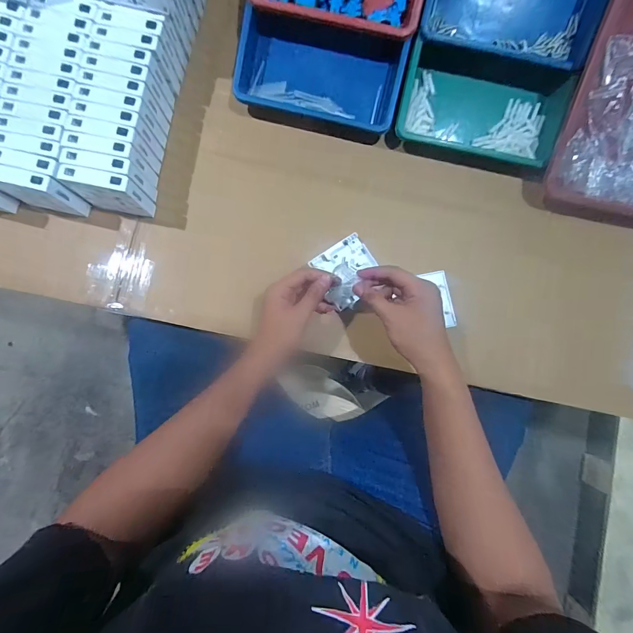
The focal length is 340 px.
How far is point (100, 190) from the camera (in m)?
0.450
